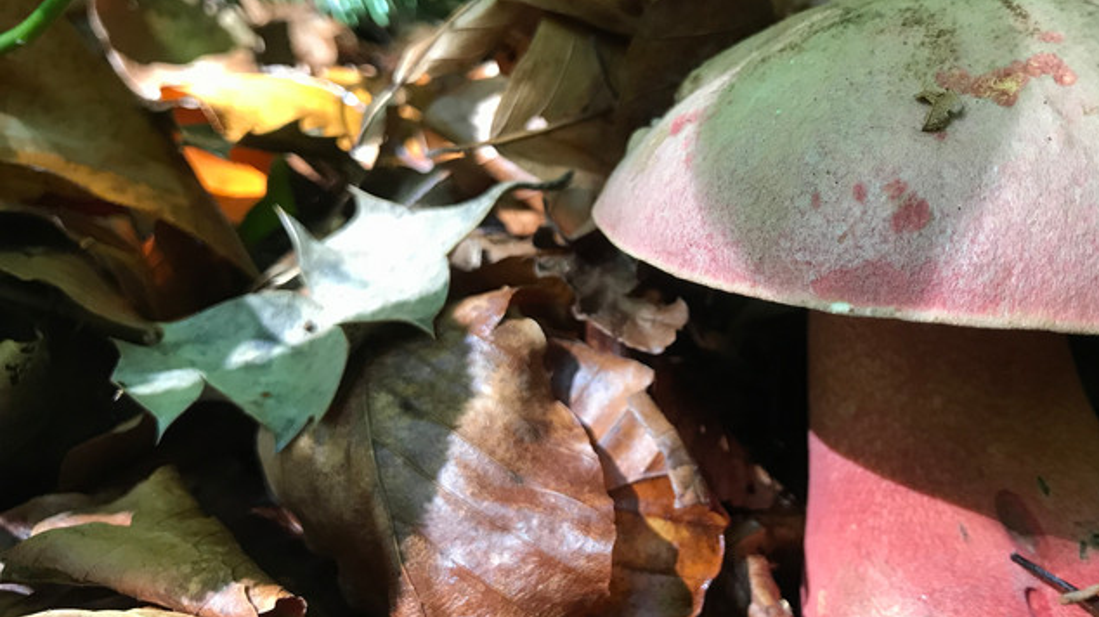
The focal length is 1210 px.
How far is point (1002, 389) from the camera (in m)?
0.20
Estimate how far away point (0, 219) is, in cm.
20.1
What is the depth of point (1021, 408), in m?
0.20
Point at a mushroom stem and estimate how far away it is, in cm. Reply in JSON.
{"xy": [950, 524], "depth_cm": 19.4}
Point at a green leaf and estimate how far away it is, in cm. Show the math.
Position in the image: (309, 319)
Endpoints: (149, 409), (513, 188)
Size in pixels = sqrt((513 - 149)^2 + (409 - 188)^2) = 426 px
Real size: about 6.9 cm
Depth = focal length * real size / size in pixels = 1210 * 6.9 / 426 = 19.6 cm
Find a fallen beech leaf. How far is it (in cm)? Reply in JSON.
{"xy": [456, 491], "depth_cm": 18.4}
